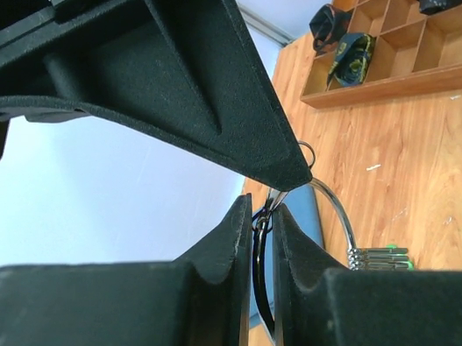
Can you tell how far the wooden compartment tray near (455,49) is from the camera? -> 45.0 cm
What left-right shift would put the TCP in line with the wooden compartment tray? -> 24.6 cm right
